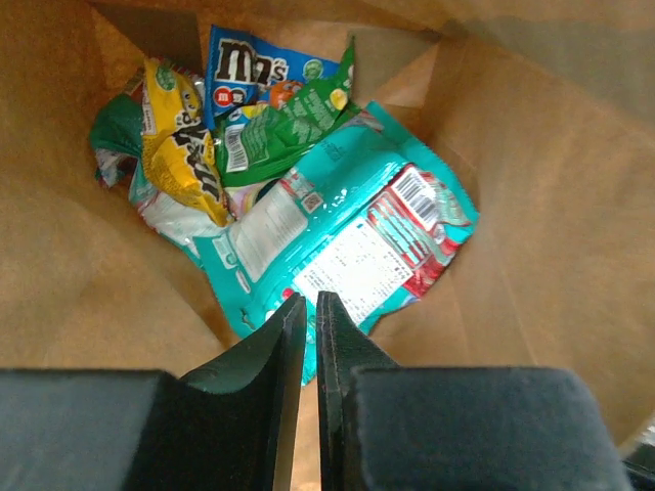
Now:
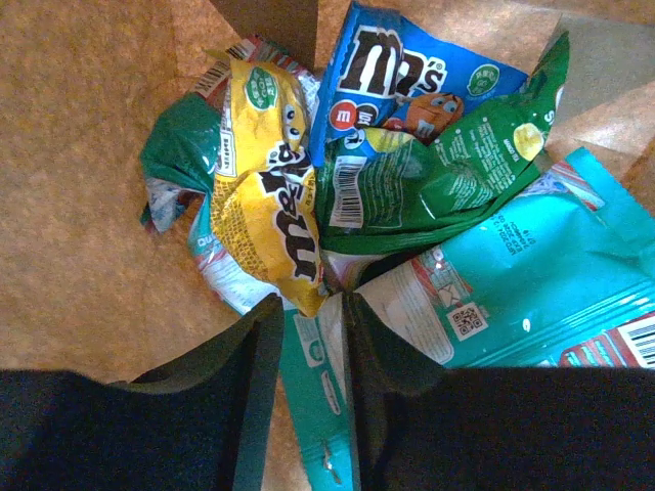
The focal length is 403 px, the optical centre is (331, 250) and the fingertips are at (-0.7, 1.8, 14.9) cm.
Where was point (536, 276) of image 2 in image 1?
[346, 168]
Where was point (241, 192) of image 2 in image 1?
[162, 149]
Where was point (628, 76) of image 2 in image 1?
[399, 59]
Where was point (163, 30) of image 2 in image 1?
[95, 56]
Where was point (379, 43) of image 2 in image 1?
[235, 49]
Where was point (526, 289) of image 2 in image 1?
[341, 176]
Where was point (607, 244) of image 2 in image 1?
[379, 144]
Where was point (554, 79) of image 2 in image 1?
[347, 62]
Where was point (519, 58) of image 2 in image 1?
[333, 54]
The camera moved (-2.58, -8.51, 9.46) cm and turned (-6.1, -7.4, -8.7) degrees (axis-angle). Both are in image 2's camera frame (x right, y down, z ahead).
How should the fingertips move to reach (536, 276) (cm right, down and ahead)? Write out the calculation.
Match in image 1: (346, 168)
Lens distortion: small
Corrected for the turn = (346, 168) rotated by (6.1, 7.4, 8.7) degrees = (416, 128)
Shift in y = 128 - 276 = -148 px
Pixels from centre = 128 - 250 = -122 px
Depth = (focal length · move down - pixels from centre · move ahead) / shift = (403 · (-8.51) - (-122) · 9.46) / (-148) = (-3429.53 - (-1154.12)) / (-148) = -2275.41 / (-148) = 15.4 cm
Right of the camera = (x - centre x) · depth / focal length = (536 - 331) · 15.4 / 403 = 7.8 cm
Down from the camera = (y - centre y) · depth / focal length = (276 - 250) · 15.4 / 403 = 1.0 cm
Offset = (right, down, depth) - fingertips = (7.8, 1.0, 15.4) - (-0.7, 1.8, 14.9) = (8.5, -0.8, 0.5) cm
Is that point where the fingertips would close? no
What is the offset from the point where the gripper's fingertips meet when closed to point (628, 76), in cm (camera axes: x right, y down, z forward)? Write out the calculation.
Match in image 1: (399, 59)
Lens distortion: small
Corrected for the turn = (399, 59) rotated by (6.1, 7.4, 8.7) degrees = (494, 13)
Shift in x = 494 - 628 = -134 px
Pixels from centre = 494 - 331 = 163 px
Depth = (focal length · move right - pixels from centre · move ahead) / shift = (403 · (-2.58) - 163 · 9.46) / (-134) = (-1039.74 - 1541.98) / (-134) = -2581.72 / (-134) = 19.3 cm
Right of the camera ≈ 14.5 cm
Down from the camera ≈ -8.5 cm
Offset = (right, down, depth) - fingertips = (14.5, -8.5, 19.3) - (-0.7, 1.8, 14.9) = (15.2, -10.3, 4.4) cm
Is that point where the fingertips would close? no
